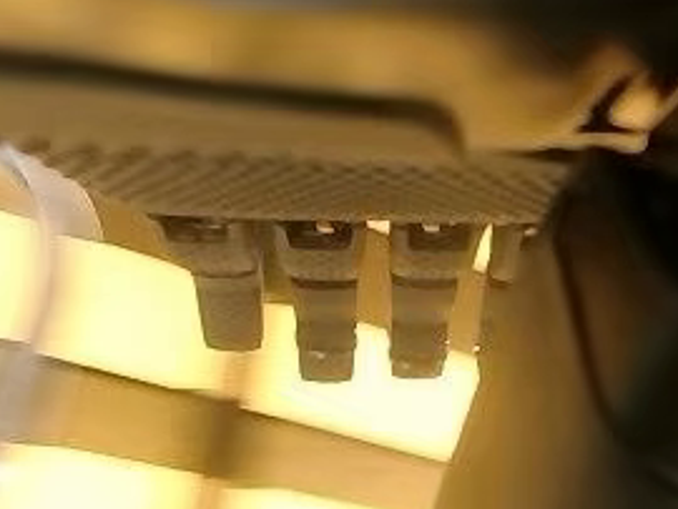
Is the surface at column 573, row 201 more remote from the camera than the surface at column 214, row 204? Answer yes or no.
No.
Tell me if the surface at column 548, row 179 is nearer to the camera than 40 millimetres. Answer yes or no.
No.
Tell me if the surface at column 603, row 457 is beyond 30 millimetres from the camera. Answer yes or no.
Yes.
How far is the surface at column 521, row 189 from where the picture was taken, in millimetres? No need to be exact. Answer in a sentence.
Its depth is about 71 millimetres.
What's the depth to the surface at column 43, row 119, in millimetres? No need to be exact. Answer in a sentence.
The surface at column 43, row 119 sits about 70 millimetres away.
